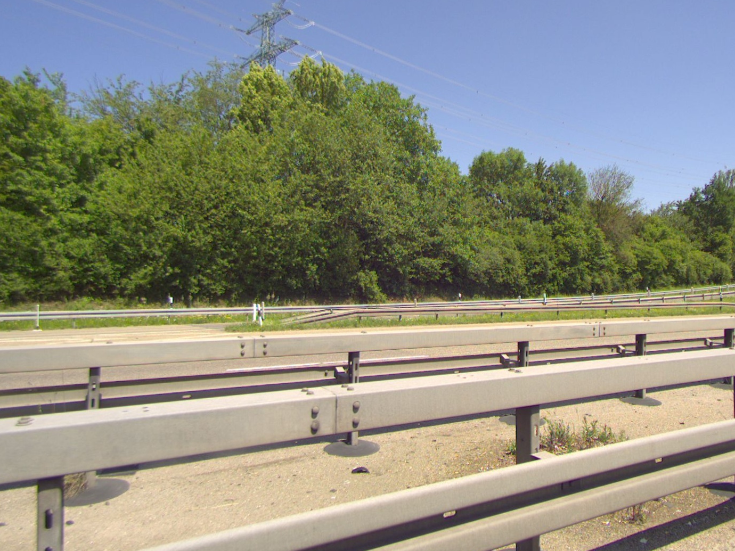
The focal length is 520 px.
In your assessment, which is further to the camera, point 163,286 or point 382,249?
point 382,249

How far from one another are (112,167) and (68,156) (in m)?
2.94

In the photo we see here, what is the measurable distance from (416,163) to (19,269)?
28.6 m

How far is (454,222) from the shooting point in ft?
141

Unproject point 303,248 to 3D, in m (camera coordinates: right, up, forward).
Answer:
(-4.25, 1.76, 35.87)

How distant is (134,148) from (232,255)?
890cm

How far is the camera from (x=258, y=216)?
32.5m

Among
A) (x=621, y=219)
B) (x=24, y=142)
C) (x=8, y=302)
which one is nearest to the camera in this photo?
(x=8, y=302)

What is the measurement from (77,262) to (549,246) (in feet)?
127

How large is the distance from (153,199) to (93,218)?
12.3ft

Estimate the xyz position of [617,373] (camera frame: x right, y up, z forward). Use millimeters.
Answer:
(3916, -1485, 7921)

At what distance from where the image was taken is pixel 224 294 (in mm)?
33447

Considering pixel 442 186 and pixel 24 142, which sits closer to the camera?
pixel 24 142

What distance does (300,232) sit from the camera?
3626cm

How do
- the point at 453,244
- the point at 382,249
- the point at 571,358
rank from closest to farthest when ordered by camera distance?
the point at 571,358, the point at 382,249, the point at 453,244

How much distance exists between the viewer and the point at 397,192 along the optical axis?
39.7m

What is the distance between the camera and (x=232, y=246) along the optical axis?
33.1 meters

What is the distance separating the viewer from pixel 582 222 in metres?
55.6

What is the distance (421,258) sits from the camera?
4000 centimetres

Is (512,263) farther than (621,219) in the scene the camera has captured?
No

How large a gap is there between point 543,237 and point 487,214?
604 cm

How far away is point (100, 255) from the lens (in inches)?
1162

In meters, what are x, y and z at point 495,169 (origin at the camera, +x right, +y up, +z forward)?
(13.74, 10.93, 55.07)
